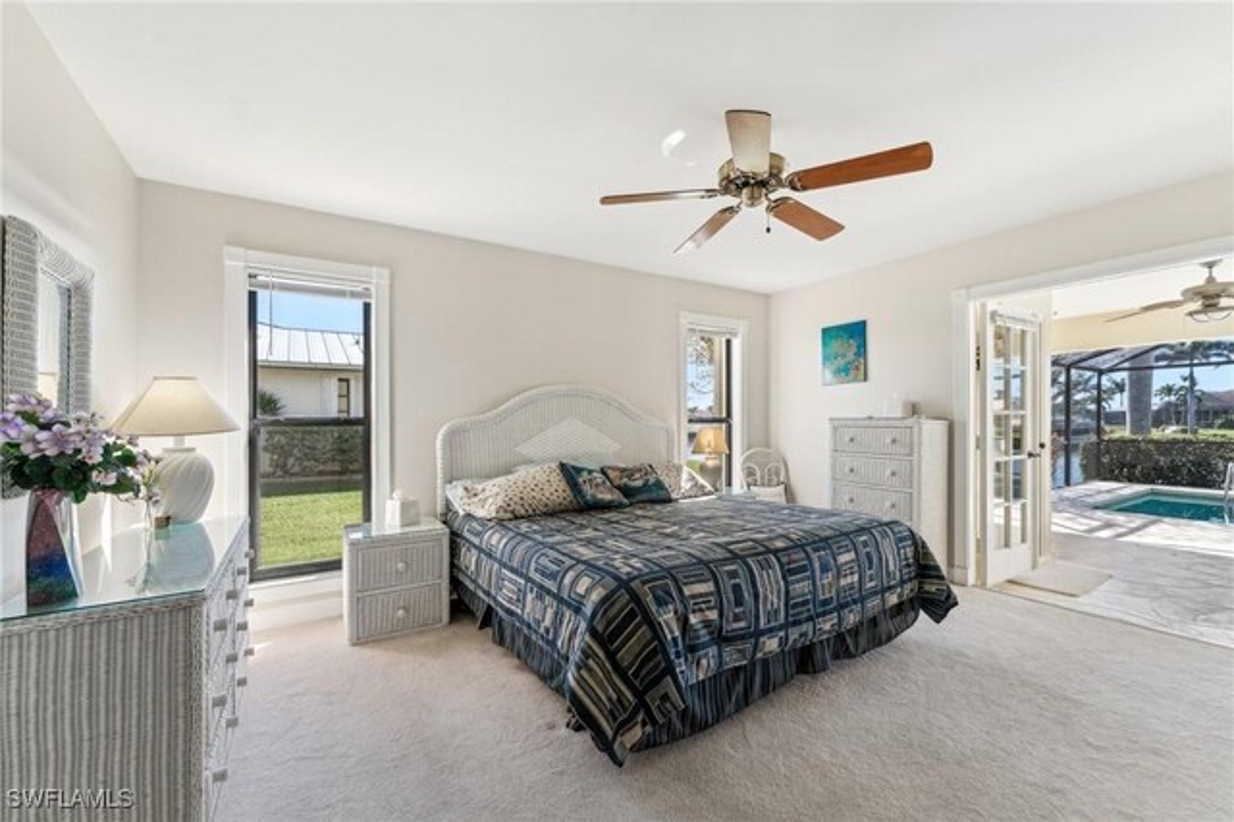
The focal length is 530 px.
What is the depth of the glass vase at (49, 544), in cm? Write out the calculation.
Opposite edges: (50, 490), (53, 609)
Real size ≈ 29.5 cm
Size in the image = √((53 - 50)² + (609 - 490)²) = 119 px
Distance = focal length · real size / size in the image = 530 · 29.5 / 119 = 131.4 cm
